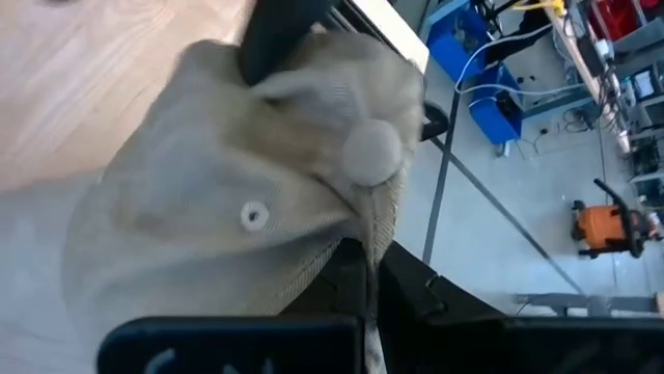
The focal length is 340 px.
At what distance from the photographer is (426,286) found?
2.77 inches

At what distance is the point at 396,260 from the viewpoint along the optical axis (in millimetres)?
84

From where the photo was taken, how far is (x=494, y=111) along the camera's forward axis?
9.032 ft

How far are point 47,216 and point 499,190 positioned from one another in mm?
3023

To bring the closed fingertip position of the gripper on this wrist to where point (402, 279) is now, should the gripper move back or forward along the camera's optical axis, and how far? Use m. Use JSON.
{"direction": "back", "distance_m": 0.036}

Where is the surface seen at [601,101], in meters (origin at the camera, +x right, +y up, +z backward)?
(1.911, 0.636, -2.399)

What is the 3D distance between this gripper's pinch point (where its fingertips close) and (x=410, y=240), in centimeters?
189.6

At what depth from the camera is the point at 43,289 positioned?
0.829 ft

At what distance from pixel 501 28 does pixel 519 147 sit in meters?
1.207

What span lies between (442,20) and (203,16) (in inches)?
102.59

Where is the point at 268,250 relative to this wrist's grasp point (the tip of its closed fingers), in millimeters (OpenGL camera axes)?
(-34, -3, -8)

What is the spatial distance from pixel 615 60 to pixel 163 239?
3583mm

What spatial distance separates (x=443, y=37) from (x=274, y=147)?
2716 mm

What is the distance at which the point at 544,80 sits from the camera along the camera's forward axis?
3.280m

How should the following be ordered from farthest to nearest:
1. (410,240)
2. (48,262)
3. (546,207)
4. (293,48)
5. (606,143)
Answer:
(606,143)
(546,207)
(410,240)
(48,262)
(293,48)

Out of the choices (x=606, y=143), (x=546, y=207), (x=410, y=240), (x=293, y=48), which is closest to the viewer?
(x=293, y=48)

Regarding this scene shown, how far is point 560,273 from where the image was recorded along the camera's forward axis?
3281mm

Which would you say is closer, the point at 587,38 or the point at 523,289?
the point at 587,38

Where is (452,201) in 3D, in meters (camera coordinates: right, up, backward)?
(0.808, -0.080, -2.328)

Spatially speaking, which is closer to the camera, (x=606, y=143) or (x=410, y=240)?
(x=410, y=240)

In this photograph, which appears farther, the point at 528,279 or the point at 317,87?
the point at 528,279

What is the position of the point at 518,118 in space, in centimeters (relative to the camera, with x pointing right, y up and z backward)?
(160.9, 62.4, -295.6)

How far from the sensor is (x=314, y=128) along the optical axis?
11.7cm

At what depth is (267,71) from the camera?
0.110m

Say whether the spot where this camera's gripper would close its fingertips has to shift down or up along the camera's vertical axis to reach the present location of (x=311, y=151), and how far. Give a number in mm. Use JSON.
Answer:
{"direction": "up", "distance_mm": 32}

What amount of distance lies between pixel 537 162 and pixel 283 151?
13.174 ft

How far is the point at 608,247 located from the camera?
3.550 metres
